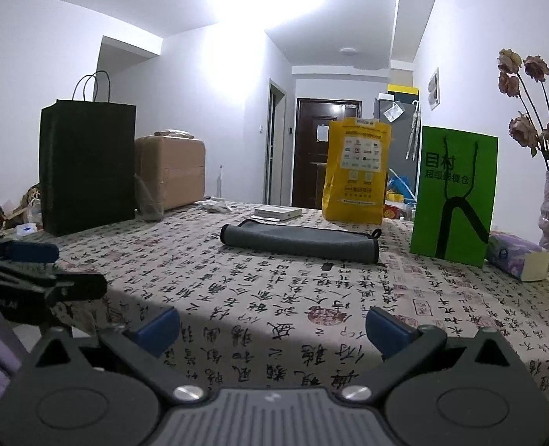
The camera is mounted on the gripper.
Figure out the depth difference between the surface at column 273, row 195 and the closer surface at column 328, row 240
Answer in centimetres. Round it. In this image, the surface at column 273, row 195 is behind the surface at column 328, row 240 by roughly 416 cm.
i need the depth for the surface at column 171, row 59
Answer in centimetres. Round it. The camera's distance to the surface at column 171, row 59 comes out to 328 cm.
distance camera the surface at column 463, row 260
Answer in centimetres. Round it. The surface at column 463, row 260 sits 50 cm from the camera.
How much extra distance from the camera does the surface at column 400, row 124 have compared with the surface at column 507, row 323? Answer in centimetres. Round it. Measured from the camera, the surface at column 400, row 124 sits behind the surface at column 507, row 323 by 280 cm.
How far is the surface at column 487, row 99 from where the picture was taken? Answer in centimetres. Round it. The depth of the surface at column 487, row 99 is 107 cm.
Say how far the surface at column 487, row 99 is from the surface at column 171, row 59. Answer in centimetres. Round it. The Euclidean distance from the surface at column 487, row 99 to the surface at column 171, row 59 measures 369 cm.
